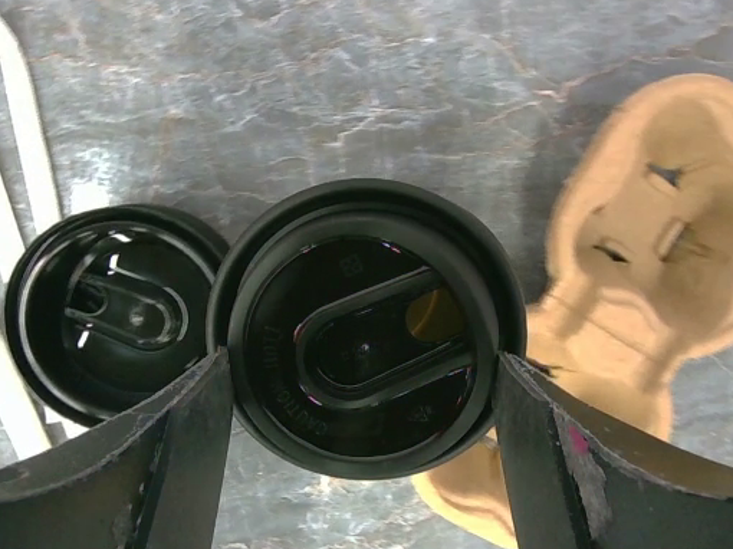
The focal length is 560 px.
- How far does the loose lid at 115,311 lie from the point of view of this shot? Answer in a sentence.
- Looking through the camera, the loose lid at 115,311 is about 23.0 cm away.
- Which of the spot at pixel 456,538 and the spot at pixel 342,39 is at the front, depth-wise? Answer in a sentence.
- Checking the spot at pixel 456,538 against the spot at pixel 342,39, the one with less depth is the spot at pixel 342,39.
- Less than 50 cm from the camera: is that where the carrier at 676,246 is?
- Yes.
- Has the spot at pixel 385,463 got more than 30 cm of space between it and the camera?
- No.
- Which is farther out, the spot at pixel 483,114 or the spot at pixel 207,424? Answer in a sentence.
- Out of the spot at pixel 483,114 and the spot at pixel 207,424, the one further from the camera is the spot at pixel 483,114.
